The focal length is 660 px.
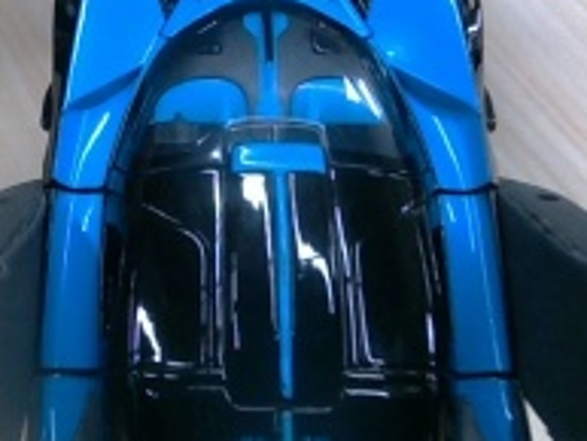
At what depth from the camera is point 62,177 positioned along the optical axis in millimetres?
78

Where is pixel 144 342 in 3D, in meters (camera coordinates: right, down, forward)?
(-0.017, 0.014, 0.076)

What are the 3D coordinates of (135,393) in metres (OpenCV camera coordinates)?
(-0.018, 0.020, 0.075)

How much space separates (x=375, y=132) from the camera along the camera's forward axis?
0.276 ft

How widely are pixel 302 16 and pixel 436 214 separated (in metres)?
0.032

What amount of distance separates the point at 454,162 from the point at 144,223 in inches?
1.52

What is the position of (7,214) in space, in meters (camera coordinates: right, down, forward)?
(-0.034, -0.001, 0.076)

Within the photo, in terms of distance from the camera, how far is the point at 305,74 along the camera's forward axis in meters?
0.086

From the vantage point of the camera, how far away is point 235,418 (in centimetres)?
7.4

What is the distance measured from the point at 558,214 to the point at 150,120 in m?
0.050

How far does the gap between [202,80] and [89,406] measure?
0.138 feet

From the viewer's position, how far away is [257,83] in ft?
0.277

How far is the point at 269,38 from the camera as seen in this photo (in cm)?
8.7

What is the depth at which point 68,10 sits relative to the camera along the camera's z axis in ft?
0.282

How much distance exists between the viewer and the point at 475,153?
85 millimetres

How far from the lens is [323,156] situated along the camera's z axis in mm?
81
